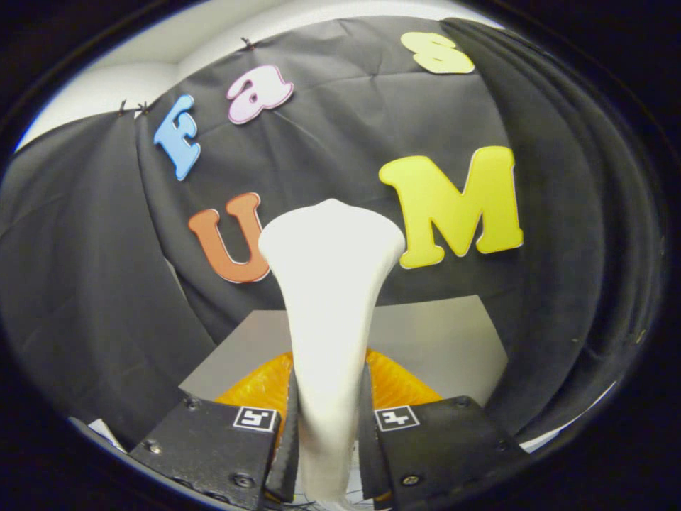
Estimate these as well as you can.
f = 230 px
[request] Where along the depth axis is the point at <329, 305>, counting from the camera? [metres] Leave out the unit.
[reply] 0.116
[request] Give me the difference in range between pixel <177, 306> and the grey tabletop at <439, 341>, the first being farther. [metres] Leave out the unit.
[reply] 0.333
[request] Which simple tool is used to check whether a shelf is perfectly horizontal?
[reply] A spirit level is used to check that.
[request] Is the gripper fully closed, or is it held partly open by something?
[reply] It is held partly open, closed around an object between its fingers.
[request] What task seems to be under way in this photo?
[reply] The gripper seems to be holding up or moving a white object.
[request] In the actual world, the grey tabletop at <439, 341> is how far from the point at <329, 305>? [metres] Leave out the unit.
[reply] 0.274
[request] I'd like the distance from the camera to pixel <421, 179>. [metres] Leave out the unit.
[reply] 0.482
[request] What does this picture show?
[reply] A gripper holds a smooth white object with a wide, rounded top in front of a black cloth backdrop decorated with colourful letters.
